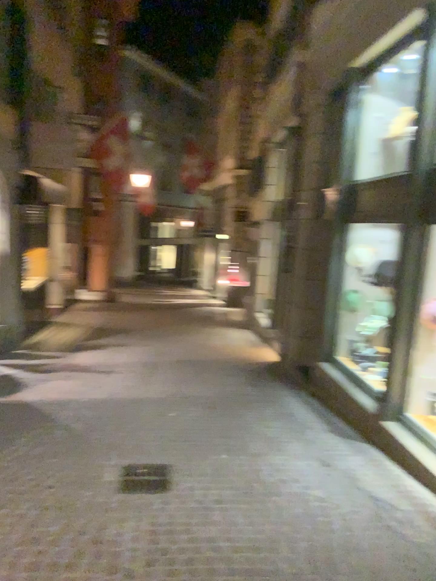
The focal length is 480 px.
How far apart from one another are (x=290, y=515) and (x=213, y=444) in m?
1.32

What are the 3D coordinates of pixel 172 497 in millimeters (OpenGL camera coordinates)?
(-317, -1515, -3428)

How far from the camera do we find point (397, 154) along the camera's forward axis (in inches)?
178

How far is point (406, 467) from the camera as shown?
3.99 metres

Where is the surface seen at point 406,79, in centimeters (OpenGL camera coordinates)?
(179, 194, -457)

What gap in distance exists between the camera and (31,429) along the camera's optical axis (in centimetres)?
451

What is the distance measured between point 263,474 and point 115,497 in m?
1.18

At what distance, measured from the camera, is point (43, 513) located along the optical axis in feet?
10.2

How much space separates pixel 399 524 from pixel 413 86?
365 cm

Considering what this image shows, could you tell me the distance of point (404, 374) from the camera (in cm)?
462

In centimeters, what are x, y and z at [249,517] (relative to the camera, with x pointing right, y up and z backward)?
(22, -155, -319)

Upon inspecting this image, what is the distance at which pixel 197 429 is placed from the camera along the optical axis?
15.8 feet

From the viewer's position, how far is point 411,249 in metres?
4.38

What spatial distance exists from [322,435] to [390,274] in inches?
67.9

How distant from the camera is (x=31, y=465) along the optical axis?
12.4 feet

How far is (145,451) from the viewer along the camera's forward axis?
13.8ft
